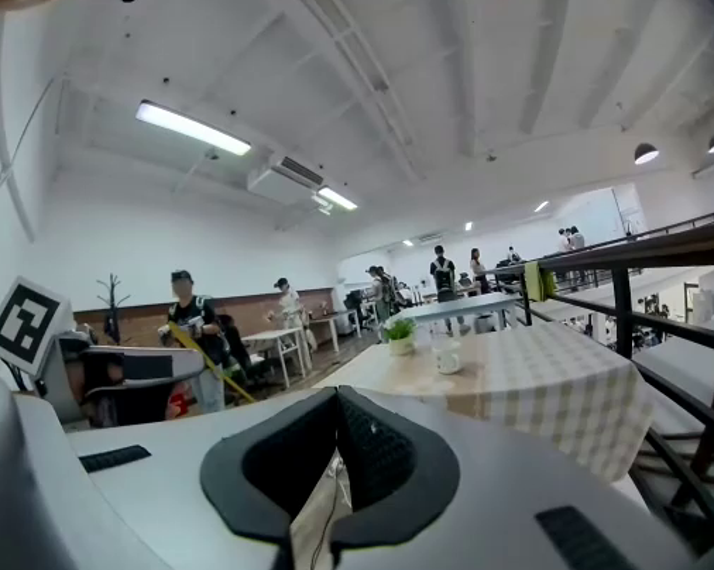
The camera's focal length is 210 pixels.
For this image, determine the depth of point (462, 371).
Options: 0.34 m | 0.64 m | 0.18 m
0.64 m
Need depth of point (265, 333) from the camera.
Options: 0.93 m | 0.51 m | 1.71 m | 3.14 m
3.14 m
Measured from the camera, is point (162, 185) farther than point (452, 106)?
Options: Yes | No
No
what is distance between point (508, 388) and point (202, 261)
Options: 5.21 m | 3.56 m | 2.44 m
3.56 m
Determine the distance from point (452, 106) to point (162, 185).
Options: 4.45 m | 8.28 m | 15.41 m
4.45 m
